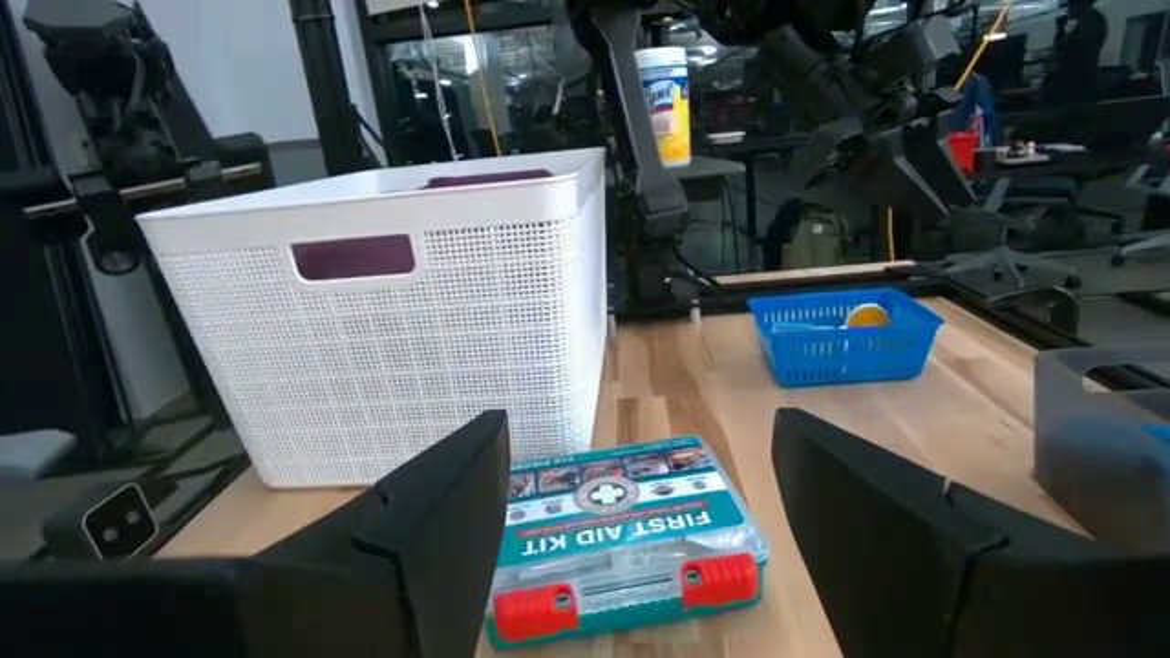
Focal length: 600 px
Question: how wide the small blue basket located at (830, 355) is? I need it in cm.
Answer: ~14.9 cm.

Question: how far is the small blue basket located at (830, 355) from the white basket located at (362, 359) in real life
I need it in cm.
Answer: ~38.6 cm.

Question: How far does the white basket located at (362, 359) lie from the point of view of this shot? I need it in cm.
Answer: ~40.9 cm.

